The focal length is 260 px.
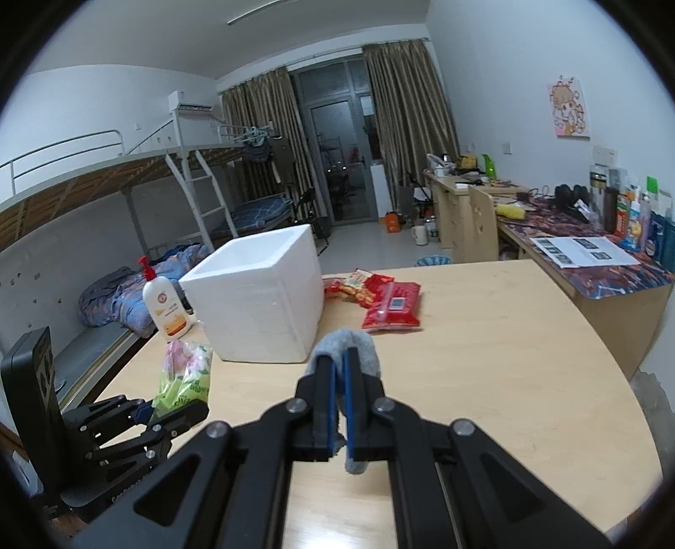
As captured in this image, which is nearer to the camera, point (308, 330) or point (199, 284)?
point (199, 284)

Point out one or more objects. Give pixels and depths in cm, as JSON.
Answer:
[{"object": "grey cloth", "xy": [365, 350], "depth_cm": 11.7}]

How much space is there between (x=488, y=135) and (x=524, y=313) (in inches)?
89.36

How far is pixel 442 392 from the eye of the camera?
10.82 inches

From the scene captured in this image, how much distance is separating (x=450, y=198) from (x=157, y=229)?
290.6 centimetres

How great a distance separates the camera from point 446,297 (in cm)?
45.3

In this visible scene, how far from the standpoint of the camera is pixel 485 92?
1477mm

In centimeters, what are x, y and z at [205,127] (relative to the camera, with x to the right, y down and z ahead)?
(-199.0, -240.9, 296.1)

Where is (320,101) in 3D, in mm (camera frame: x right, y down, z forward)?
(-257, -2780, 3123)

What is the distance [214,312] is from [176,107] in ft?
11.634

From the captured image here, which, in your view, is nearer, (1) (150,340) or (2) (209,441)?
(2) (209,441)

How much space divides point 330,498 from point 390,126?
3.761 metres

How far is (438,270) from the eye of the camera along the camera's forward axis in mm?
547

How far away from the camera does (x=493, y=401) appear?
0.789ft

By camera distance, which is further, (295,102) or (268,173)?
(268,173)

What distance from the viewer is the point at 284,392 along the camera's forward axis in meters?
0.327

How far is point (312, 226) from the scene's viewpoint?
3.390 metres

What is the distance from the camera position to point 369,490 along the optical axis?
18.8cm
